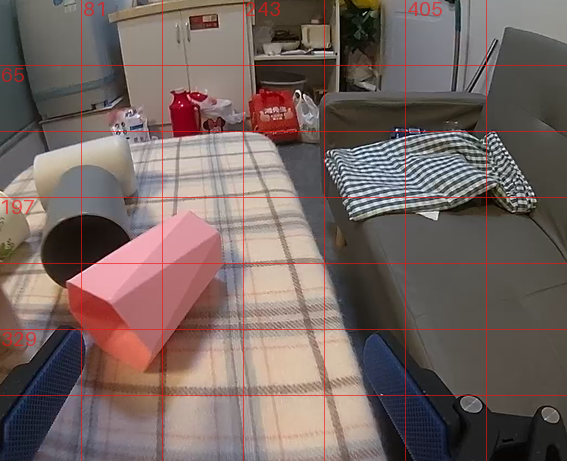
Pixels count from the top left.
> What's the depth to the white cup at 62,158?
272 millimetres.
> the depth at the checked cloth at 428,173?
739 millimetres.
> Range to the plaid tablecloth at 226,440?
149 millimetres.
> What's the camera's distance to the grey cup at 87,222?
208 millimetres.
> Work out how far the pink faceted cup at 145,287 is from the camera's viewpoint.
162 millimetres.
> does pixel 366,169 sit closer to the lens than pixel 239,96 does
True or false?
True.
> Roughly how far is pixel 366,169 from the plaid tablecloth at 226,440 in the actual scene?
719 millimetres.
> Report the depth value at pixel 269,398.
170 millimetres.
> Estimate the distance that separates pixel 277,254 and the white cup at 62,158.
227 millimetres.
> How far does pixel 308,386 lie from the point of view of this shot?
177 millimetres.
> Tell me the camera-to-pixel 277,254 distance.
267 millimetres.
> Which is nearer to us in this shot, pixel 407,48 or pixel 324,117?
Pixel 324,117.
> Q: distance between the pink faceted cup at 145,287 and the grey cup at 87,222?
88 millimetres.
